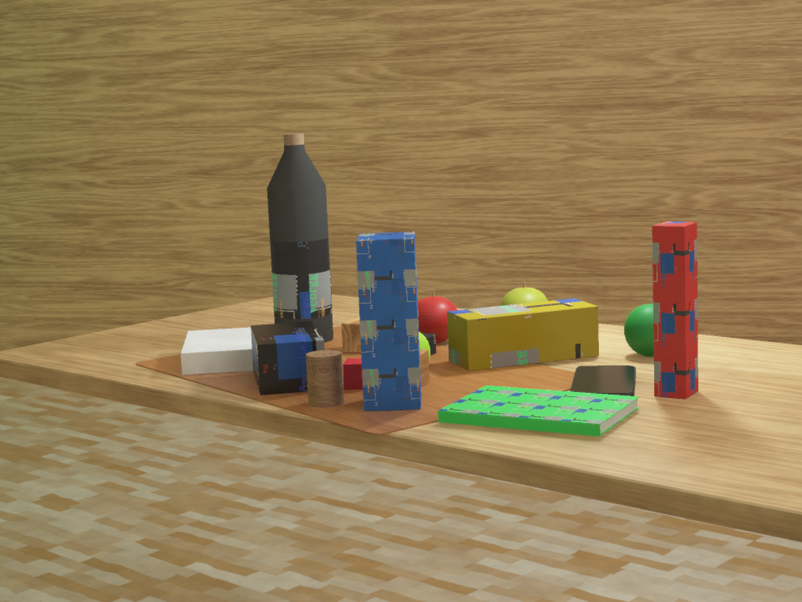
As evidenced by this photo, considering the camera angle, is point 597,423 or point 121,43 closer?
point 597,423

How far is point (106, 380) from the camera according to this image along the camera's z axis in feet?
6.49

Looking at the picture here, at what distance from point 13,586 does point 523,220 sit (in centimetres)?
246.1

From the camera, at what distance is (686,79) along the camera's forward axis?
15.927 feet

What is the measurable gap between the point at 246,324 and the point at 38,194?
131.90 inches

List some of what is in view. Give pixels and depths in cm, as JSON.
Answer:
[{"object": "phone", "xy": [605, 380], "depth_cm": 181.2}, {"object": "box", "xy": [522, 334], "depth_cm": 194.4}]

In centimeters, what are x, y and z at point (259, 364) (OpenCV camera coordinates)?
(-17.9, 8.0, 183.0)

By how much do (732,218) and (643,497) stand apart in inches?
142.93

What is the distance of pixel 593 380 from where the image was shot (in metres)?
1.81

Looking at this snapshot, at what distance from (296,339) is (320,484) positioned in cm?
203.6

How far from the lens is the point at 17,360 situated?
213.4 centimetres

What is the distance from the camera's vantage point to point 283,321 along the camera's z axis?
7.073 ft

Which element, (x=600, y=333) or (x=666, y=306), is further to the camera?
(x=600, y=333)

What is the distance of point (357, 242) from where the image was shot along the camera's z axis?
5.560 feet

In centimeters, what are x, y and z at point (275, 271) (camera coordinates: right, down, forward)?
(-18.7, -4.4, 215.3)

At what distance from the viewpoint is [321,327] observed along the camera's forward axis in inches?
84.97

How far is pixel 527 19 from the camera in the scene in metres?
4.94

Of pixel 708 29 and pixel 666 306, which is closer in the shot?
pixel 666 306
